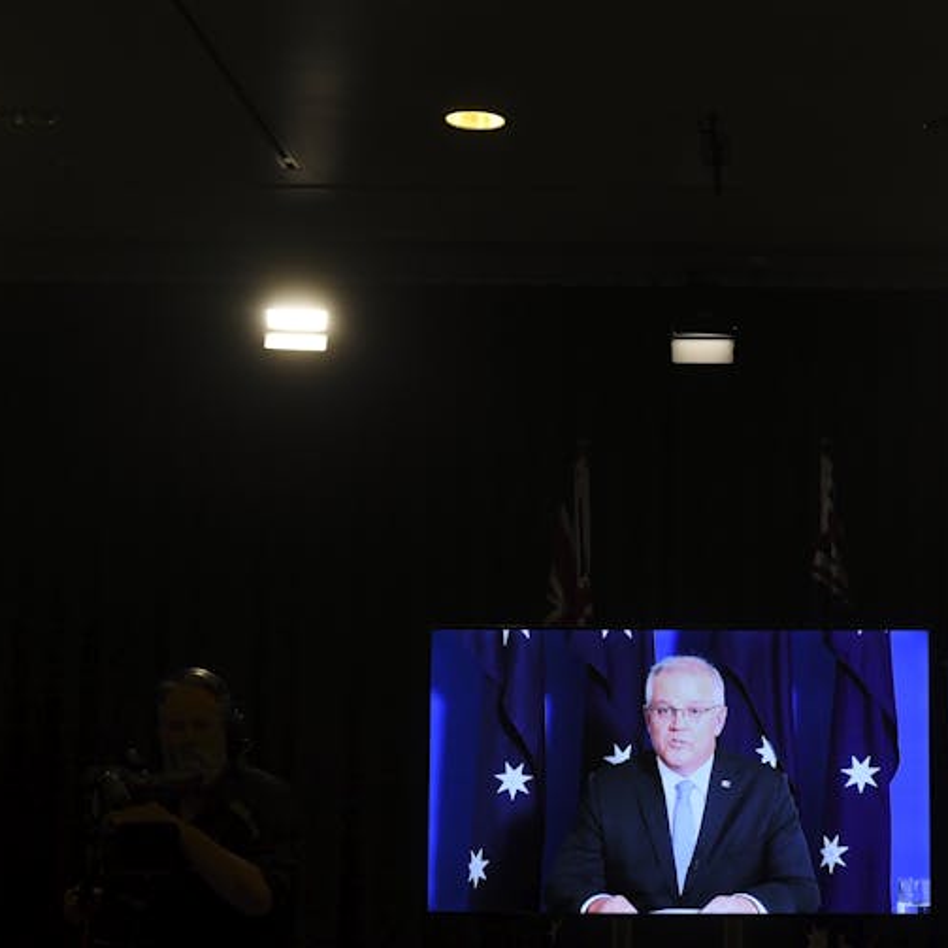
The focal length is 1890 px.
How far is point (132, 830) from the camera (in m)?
3.494
